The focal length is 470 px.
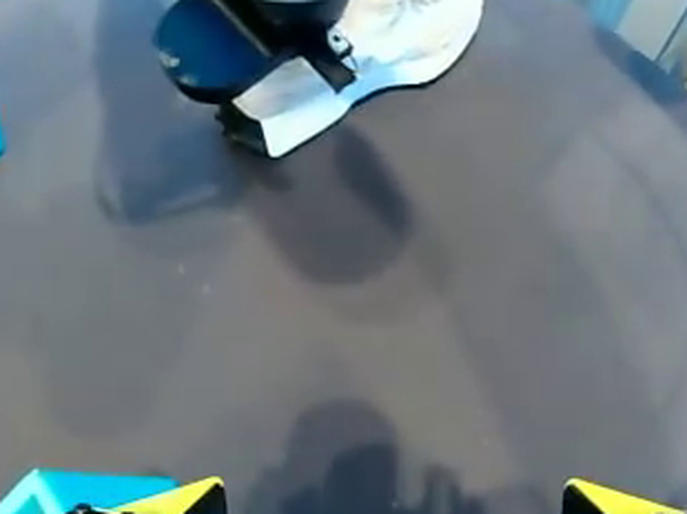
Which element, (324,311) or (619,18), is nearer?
(324,311)

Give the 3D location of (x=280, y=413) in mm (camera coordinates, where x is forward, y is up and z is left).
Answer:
(291, -100, 42)

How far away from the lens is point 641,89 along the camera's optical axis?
1.361 feet

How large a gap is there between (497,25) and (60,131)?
1.575 ft

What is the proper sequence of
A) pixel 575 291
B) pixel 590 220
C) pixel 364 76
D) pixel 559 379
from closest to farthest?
1. pixel 559 379
2. pixel 575 291
3. pixel 590 220
4. pixel 364 76

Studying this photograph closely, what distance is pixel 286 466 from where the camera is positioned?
275mm

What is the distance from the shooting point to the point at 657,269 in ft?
1.058

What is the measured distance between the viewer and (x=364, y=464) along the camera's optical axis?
274 mm

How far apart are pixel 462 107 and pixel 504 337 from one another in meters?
0.213

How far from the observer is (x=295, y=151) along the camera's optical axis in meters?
0.382

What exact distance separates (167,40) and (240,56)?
1.77 inches

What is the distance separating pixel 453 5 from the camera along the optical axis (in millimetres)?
388

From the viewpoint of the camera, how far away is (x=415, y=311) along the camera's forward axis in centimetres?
31.7

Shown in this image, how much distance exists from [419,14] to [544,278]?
0.801ft

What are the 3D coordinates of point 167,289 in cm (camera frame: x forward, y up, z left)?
(33.4, -2.1, 13.2)

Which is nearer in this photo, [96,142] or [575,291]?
[575,291]

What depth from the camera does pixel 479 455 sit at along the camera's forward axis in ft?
0.890

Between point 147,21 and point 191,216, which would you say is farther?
point 147,21

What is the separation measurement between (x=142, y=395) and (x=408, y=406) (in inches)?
7.29

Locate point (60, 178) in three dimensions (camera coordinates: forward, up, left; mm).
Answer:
(392, 83, 275)

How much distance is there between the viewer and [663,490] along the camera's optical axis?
24.6cm

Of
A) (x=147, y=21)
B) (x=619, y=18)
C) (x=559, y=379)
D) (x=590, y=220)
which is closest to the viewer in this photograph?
(x=559, y=379)

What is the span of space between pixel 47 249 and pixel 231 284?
0.188 metres
